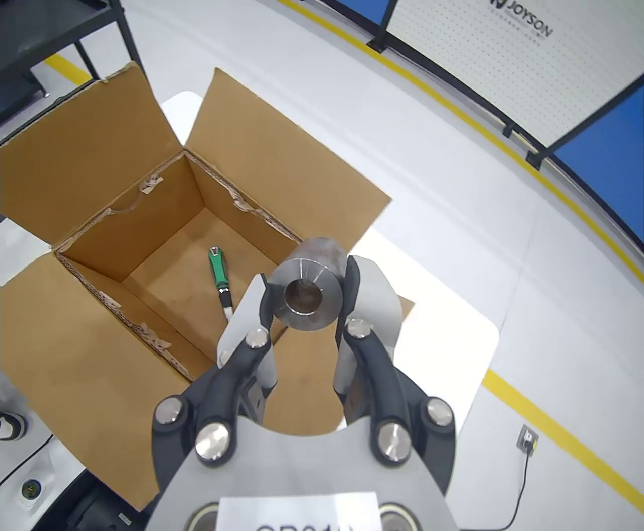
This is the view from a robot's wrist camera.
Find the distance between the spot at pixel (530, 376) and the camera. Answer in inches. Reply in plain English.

The camera sees the spot at pixel (530, 376) at a depth of 47.0 inches.

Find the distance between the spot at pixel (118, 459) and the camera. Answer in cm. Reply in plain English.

The spot at pixel (118, 459) has a depth from the camera of 23.7 centimeters.

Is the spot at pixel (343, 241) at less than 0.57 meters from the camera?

yes

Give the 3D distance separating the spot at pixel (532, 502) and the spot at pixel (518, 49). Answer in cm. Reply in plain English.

Taking depth into account, the spot at pixel (532, 502) and the spot at pixel (518, 49) are 244.6 centimeters apart.

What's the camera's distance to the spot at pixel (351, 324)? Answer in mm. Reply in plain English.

Measured from the camera, the spot at pixel (351, 324) is 88 millimeters away.

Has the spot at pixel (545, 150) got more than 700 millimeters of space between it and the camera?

yes

